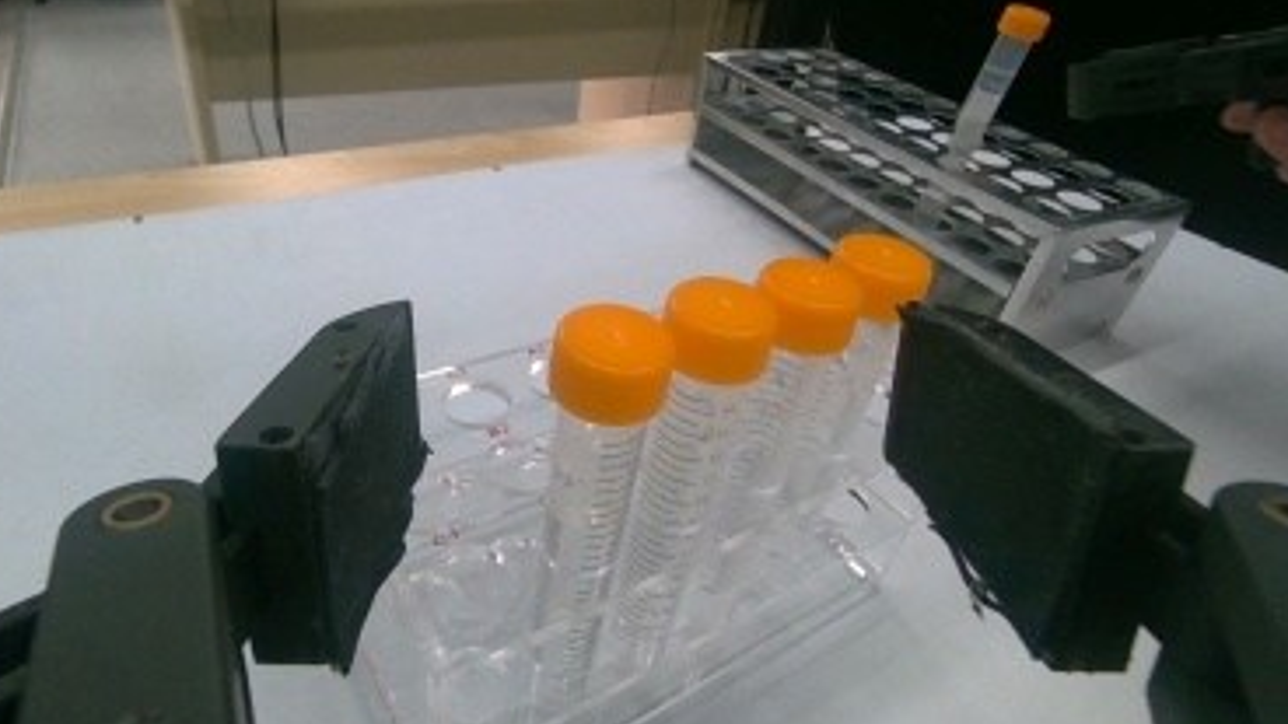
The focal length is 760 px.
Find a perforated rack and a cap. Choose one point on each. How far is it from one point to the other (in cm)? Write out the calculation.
Perforated rack: pixel (1044, 229), depth ~ 30.4 cm
Cap: pixel (610, 365), depth ~ 12.2 cm
Difference across the image ~ 19.0 cm
Depth difference = 30.4 - 12.2 = 18.2 cm
Distance = sqrt(difference across the image**2 + depth difference**2) = sqrt(19.0**2 + 18.2**2) = 26.3 cm
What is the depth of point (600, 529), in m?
0.146
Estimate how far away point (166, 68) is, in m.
2.595
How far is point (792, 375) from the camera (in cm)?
15.4
